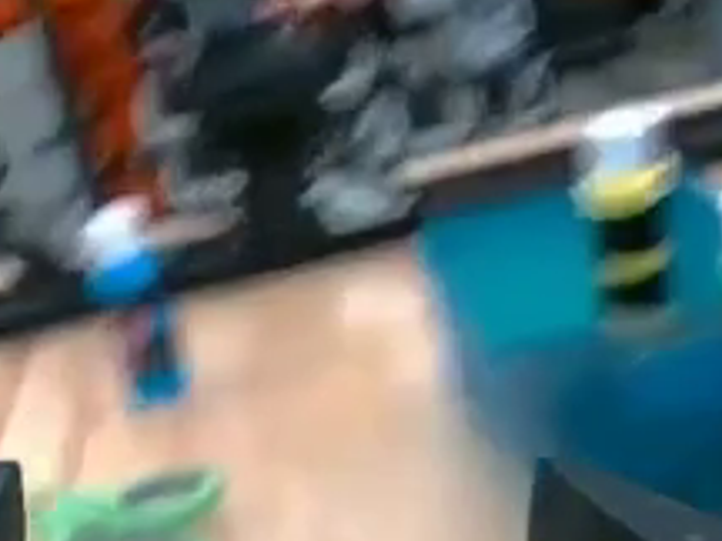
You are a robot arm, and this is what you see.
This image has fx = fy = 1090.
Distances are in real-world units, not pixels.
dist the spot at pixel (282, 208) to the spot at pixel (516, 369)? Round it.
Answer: 36 centimetres.
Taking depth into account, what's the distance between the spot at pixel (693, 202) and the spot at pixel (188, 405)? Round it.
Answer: 26 centimetres.
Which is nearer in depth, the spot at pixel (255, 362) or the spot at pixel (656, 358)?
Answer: The spot at pixel (656, 358).
